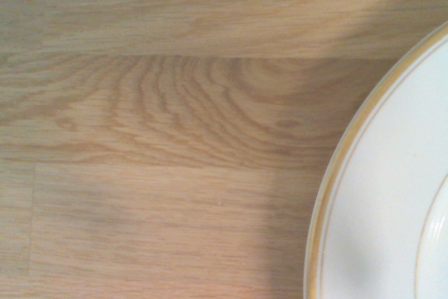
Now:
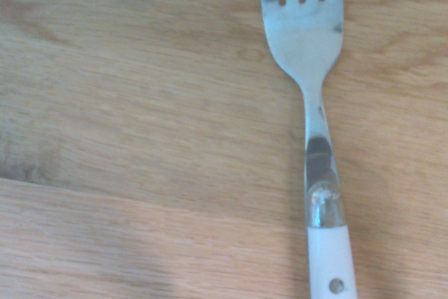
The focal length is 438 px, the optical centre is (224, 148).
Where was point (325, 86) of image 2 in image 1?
out of view
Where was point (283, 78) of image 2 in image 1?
out of view
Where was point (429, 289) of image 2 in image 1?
out of view
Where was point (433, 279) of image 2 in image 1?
[7, 297]
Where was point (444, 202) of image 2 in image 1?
[8, 235]
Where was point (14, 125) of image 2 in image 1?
out of view
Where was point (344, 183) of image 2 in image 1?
out of view
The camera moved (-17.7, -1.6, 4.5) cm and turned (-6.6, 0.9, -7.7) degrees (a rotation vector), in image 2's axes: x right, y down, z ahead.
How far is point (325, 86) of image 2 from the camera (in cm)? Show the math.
Same point in image 1: out of view, so can't triangulate
Depth ≈ 15.2 cm
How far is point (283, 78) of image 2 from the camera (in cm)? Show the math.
Same point in image 1: out of view, so can't triangulate
Depth ≈ 15.2 cm
